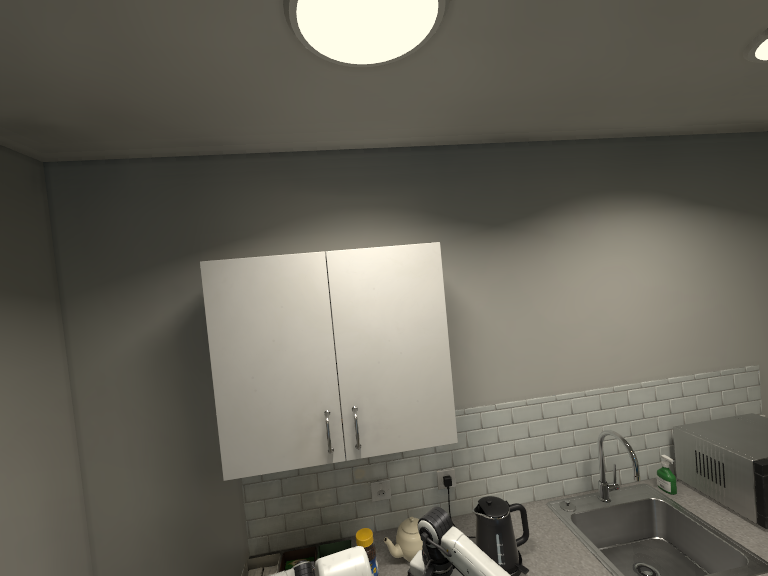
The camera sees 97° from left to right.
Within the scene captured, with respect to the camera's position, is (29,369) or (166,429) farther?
(166,429)

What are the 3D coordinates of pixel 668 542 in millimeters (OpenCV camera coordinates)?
(1267, 1133, 1517)

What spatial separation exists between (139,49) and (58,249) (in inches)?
38.85

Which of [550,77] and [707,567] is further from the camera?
[707,567]

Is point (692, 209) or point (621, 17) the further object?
point (692, 209)

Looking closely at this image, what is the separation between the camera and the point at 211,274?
1094 mm

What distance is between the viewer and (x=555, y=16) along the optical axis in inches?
31.25

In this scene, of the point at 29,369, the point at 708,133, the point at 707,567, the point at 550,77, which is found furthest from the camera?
the point at 708,133

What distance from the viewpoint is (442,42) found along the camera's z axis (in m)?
0.847

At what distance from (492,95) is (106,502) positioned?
2117 millimetres

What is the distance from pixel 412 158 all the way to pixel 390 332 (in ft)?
2.655

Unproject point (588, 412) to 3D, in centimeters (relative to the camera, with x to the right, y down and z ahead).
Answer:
(98.7, 60.1, 164.4)

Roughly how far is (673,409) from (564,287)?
0.853m

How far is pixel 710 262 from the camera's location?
1725 millimetres

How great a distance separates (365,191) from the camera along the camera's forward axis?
1.487 meters

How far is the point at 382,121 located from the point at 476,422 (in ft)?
4.394

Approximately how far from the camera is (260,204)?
1429mm

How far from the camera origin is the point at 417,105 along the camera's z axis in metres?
1.150

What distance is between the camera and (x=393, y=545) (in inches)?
52.16

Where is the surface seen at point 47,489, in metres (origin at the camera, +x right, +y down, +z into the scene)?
(-1.188, 0.711, 1.202)

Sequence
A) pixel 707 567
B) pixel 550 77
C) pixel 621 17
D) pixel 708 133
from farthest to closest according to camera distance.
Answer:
1. pixel 708 133
2. pixel 707 567
3. pixel 550 77
4. pixel 621 17

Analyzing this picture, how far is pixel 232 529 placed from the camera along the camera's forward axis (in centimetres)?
143.5

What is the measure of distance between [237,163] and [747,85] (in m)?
1.940
